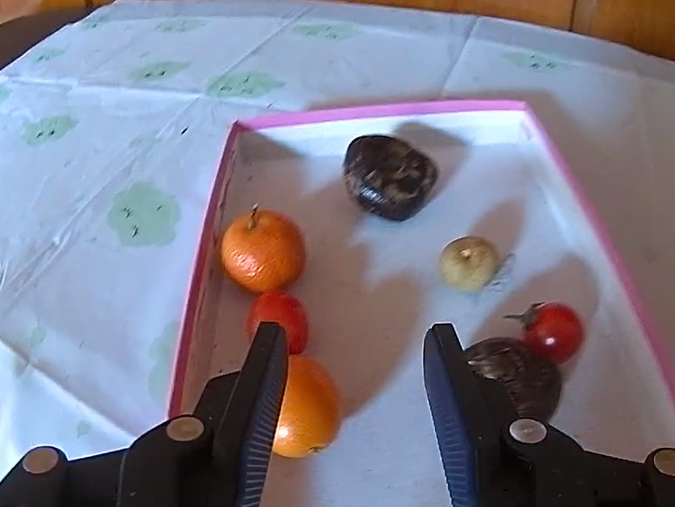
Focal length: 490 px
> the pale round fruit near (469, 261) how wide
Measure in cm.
2.7cm.
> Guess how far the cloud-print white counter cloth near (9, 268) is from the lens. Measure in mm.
253mm.
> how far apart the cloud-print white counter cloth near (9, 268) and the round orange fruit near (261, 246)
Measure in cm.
18.4cm.
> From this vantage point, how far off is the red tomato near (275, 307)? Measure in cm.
19.8cm.
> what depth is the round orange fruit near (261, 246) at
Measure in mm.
212mm.
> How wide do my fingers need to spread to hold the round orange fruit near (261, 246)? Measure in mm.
39mm.
